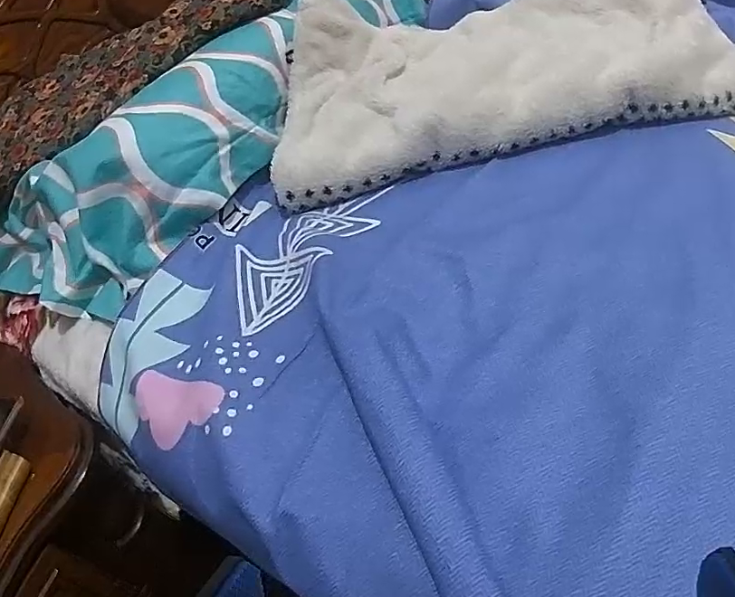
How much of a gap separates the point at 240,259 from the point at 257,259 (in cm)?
1.5

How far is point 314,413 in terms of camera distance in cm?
29.4

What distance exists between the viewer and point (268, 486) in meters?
0.28

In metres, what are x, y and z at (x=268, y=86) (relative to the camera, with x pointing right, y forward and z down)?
(-0.101, 0.510, -0.207)

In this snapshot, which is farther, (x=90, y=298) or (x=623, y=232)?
(x=90, y=298)

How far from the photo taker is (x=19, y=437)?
0.40 meters

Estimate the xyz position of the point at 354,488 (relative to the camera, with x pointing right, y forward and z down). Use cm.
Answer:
(-0.8, 25.5, 9.0)

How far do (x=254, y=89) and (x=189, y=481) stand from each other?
357mm

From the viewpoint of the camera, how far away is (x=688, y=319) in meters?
0.25

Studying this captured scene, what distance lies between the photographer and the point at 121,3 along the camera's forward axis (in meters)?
0.70

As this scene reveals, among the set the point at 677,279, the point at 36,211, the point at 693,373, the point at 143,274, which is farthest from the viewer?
the point at 36,211

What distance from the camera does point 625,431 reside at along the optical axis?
22.1 cm

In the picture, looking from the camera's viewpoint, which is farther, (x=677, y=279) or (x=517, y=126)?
(x=517, y=126)

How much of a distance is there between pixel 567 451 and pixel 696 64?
0.37 metres

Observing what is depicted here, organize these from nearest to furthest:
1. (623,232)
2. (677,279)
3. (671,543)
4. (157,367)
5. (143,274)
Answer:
(671,543) → (677,279) → (623,232) → (157,367) → (143,274)

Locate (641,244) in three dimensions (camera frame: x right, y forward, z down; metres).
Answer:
(0.160, 0.303, -0.037)

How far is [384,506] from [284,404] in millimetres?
90

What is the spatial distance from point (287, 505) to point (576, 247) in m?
0.22

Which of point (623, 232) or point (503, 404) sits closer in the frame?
point (503, 404)

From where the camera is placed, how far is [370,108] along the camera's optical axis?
461 mm

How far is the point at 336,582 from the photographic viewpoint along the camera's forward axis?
0.780ft

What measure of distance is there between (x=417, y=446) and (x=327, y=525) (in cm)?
5.9

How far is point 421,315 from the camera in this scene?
32.1 cm
